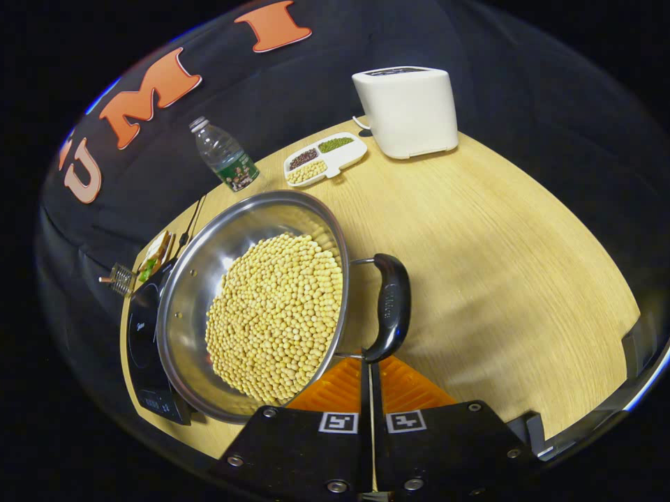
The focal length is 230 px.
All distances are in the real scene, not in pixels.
d(the point at [427, 123], the point at [285, 335]): 35.2 centimeters
lens-to-point at [236, 384] distance: 19.1 centimeters
the point at [516, 316]/the point at [427, 123] closer to camera: the point at [516, 316]
the point at [278, 210] to the point at [285, 335] depth separation: 6.4 centimeters
the point at [356, 210] camera range: 28.0 centimeters
the point at [417, 393] depth (from camera): 7.9 centimeters
